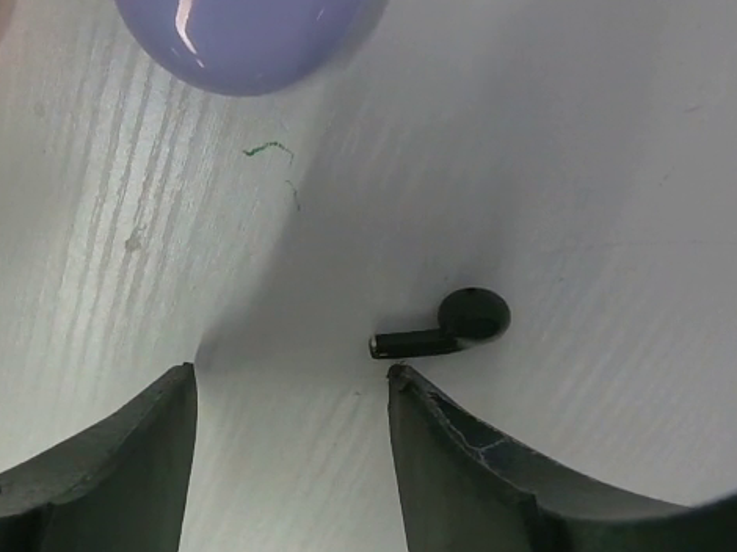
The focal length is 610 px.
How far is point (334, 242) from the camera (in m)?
0.14
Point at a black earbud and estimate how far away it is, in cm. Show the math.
Pixel: (475, 314)
Edges: (370, 348), (507, 305)
Apparent size = sqrt((507 - 370)^2 + (348 - 305)^2) = 144 px
True size: about 3.3 cm
Distance = focal length * true size / apparent size = 610 * 3.3 / 144 = 14.0 cm
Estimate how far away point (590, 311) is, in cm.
14.2
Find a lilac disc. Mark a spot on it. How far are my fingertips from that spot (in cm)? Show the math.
Where the fingertips would meet: at (291, 377), depth: about 14.9 cm
Lilac disc: at (242, 11), depth: about 10.9 cm
Forward = object depth - fingertip depth = 10.9 - 14.9 = -4.0 cm
Right of the fingertips: about -0.8 cm
Down from the fingertips: about -7.0 cm
Total distance = sqrt(forward^2 + right^2 + down^2) = sqrt((-4.0)^2 + (-0.8)^2 + (-7.0)^2) = 8.1 cm
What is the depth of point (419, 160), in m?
0.13
